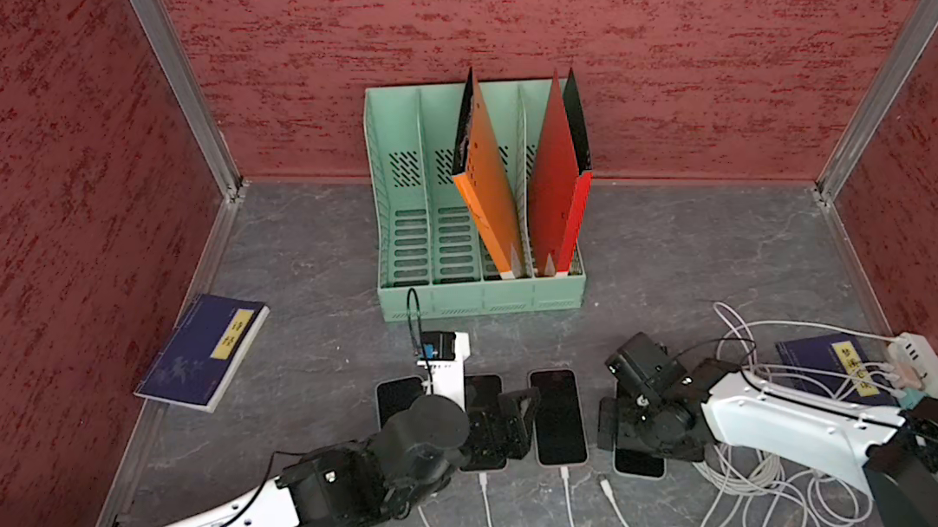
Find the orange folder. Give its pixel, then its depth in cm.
(482, 181), 85.8 cm
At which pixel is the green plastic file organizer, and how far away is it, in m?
(435, 260), 1.112 m
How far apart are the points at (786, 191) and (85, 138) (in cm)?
118.2
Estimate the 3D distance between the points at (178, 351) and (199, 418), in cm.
12.6
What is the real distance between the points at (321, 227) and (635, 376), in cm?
67.8
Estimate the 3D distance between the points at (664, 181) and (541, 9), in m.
0.454
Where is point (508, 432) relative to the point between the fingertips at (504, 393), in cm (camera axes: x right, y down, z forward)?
0.4, 1.7, -9.6
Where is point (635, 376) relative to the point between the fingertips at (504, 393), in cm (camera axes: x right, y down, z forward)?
15.4, -2.4, -1.3
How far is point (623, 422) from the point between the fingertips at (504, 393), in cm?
17.8
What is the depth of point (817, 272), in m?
1.106
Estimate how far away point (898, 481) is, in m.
0.444
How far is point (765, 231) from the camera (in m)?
1.163
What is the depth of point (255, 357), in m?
0.994
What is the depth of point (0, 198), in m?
0.701
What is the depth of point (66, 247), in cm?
80.5
